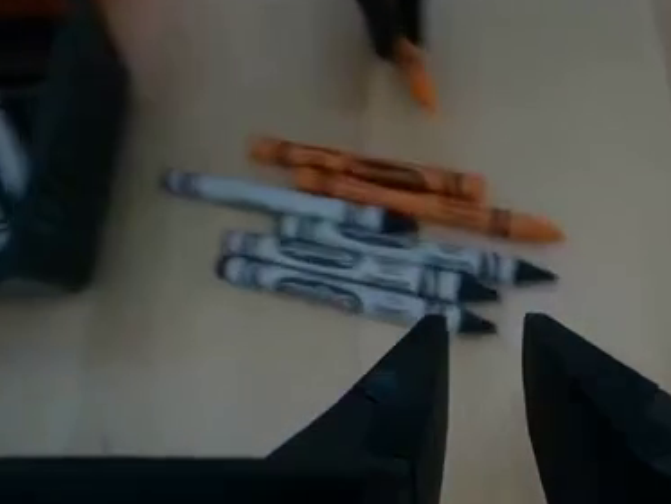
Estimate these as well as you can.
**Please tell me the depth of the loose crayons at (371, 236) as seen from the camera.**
190 millimetres

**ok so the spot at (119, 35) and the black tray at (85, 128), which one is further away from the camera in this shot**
the spot at (119, 35)

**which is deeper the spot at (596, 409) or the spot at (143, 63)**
the spot at (143, 63)

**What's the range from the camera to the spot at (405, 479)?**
63 millimetres

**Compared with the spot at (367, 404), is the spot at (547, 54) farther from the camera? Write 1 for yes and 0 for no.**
1

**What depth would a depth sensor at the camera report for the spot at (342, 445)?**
62 millimetres

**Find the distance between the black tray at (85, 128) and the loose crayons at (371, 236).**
96 millimetres

